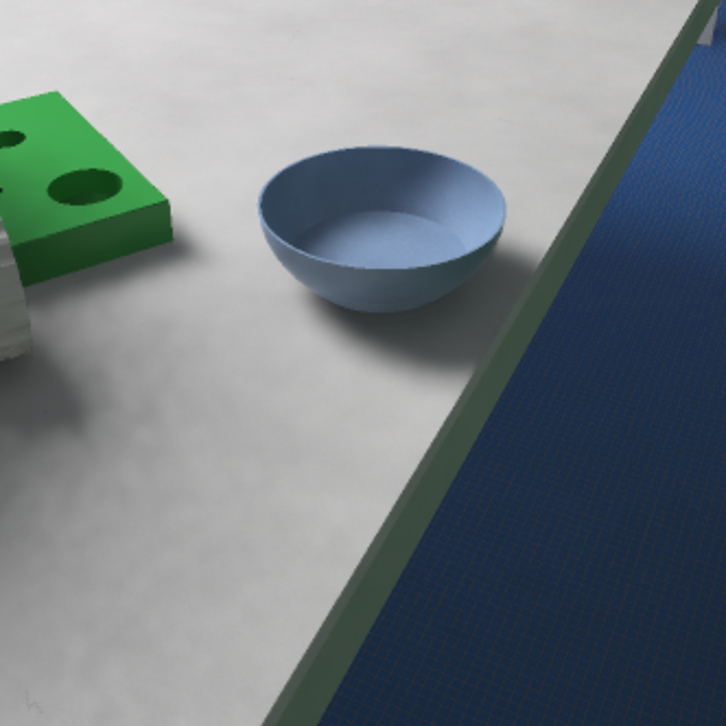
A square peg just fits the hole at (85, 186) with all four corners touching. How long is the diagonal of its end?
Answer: 3 centimetres
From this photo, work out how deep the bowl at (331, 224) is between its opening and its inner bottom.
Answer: 2 centimetres
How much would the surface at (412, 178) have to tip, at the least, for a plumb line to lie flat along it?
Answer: 24 degrees
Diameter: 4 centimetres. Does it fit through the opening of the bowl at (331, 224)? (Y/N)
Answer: Y
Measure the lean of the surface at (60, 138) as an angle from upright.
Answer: 90 degrees
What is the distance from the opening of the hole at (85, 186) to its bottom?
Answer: 1 centimetre
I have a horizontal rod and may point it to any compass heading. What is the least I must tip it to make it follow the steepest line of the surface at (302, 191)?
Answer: 66 degrees
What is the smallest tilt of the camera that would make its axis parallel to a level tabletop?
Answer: 38 degrees
